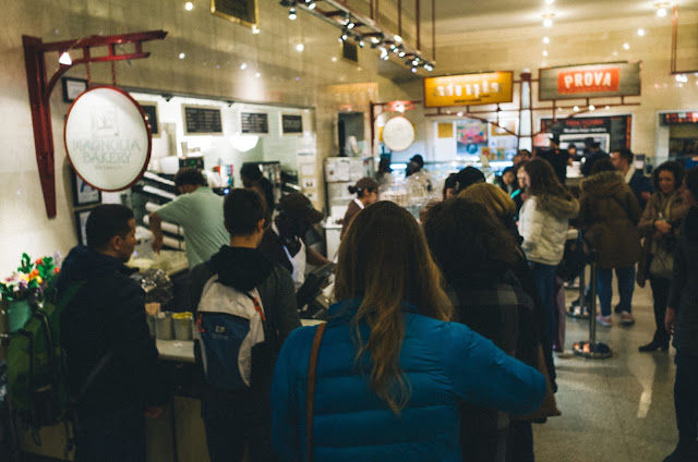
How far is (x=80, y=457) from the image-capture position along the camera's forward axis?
2758 mm

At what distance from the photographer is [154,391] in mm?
2727

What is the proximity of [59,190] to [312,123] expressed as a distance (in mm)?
4755

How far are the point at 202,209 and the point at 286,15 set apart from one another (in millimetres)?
3888

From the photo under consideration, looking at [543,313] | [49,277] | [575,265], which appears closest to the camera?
[543,313]

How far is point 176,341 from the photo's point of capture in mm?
3359

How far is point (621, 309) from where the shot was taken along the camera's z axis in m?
6.23

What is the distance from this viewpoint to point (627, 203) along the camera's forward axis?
5.43m

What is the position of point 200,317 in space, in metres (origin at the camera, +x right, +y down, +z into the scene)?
(-0.63, 0.36, 2.48)

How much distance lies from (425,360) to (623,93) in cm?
1149

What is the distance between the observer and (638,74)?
443 inches

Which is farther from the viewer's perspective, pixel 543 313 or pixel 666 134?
pixel 666 134

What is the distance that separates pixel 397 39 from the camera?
24.2 feet

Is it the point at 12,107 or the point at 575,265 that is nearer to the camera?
the point at 12,107

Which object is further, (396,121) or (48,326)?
(396,121)

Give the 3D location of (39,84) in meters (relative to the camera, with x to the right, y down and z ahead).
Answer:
(-2.04, -0.97, 3.90)

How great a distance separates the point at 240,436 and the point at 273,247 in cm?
154

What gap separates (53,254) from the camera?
13.5 feet

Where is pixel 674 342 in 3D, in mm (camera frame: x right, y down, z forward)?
(1784, 613, 3232)

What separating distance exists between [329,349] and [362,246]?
28 centimetres

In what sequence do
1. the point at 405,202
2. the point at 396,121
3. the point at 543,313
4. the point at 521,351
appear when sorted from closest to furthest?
the point at 521,351 → the point at 543,313 → the point at 405,202 → the point at 396,121

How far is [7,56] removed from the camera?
12.3 ft

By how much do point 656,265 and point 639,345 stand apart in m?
0.95
